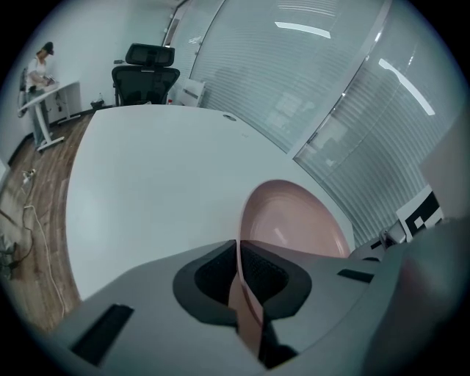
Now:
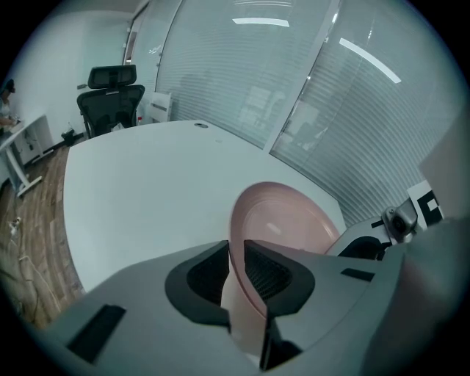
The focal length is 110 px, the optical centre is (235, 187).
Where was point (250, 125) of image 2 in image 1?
[277, 128]
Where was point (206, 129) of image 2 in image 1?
[234, 122]
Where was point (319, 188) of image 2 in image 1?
[335, 207]
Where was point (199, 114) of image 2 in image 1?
[229, 108]
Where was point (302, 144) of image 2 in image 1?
[326, 159]
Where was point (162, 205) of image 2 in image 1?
[176, 183]
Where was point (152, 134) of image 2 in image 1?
[180, 115]
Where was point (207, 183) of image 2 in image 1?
[226, 173]
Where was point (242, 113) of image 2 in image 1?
[272, 114]
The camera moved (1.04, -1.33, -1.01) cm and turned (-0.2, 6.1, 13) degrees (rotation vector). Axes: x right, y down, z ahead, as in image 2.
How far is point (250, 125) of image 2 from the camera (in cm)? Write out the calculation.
Same point in image 1: (277, 128)
Lens distortion: too large to triangulate
Depth by eye ~ 46.1 cm
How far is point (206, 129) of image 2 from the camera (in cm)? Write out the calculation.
Same point in image 1: (234, 122)
Lens distortion: too large to triangulate
Depth by eye ~ 44.3 cm
